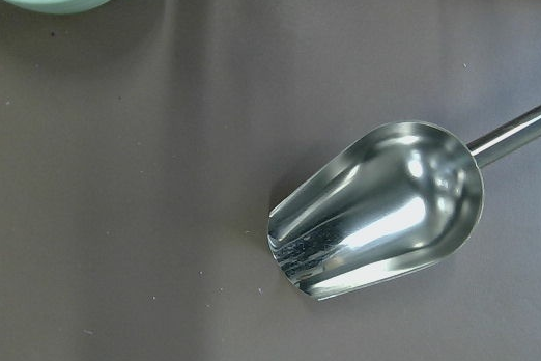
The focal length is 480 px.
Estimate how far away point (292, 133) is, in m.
0.350
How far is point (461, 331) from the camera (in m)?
0.354
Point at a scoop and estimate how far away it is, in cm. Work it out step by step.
Pixel: (379, 222)
Endpoints: (407, 122), (474, 226)
Apparent size = √((474 − 407)² + (226 − 122)²) = 124 px
Real size ≈ 8.1 cm
Depth = focal length × real size / apparent size = 480 × 8.1 / 124 = 31.4 cm
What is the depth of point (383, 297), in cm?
35.1
